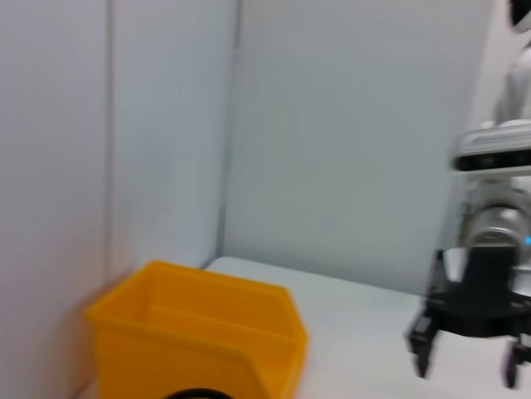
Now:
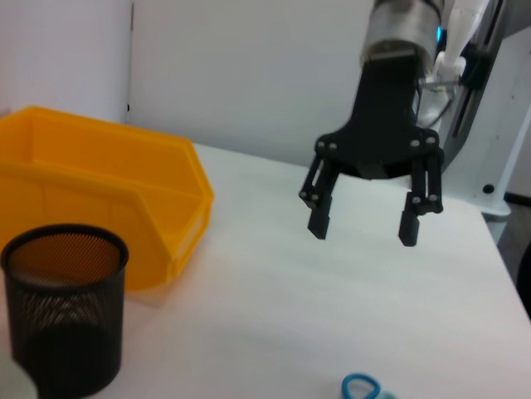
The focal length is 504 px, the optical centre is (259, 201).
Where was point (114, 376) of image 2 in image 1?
out of view
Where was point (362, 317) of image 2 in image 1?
out of view
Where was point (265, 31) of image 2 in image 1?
[344, 165]
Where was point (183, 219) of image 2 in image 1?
[281, 359]
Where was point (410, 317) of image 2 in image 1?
out of view
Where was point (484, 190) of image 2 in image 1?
out of view
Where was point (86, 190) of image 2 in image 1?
[205, 351]
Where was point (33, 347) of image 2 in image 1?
out of view
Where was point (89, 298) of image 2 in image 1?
out of view
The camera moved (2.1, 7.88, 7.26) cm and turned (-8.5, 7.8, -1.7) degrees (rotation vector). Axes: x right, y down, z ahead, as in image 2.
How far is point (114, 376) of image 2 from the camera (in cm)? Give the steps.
Match in image 1: out of view, so can't triangulate
Depth ~ 39.1 cm
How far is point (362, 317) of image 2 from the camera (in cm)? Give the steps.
Match in image 1: out of view, so can't triangulate
Depth ~ 50.5 cm
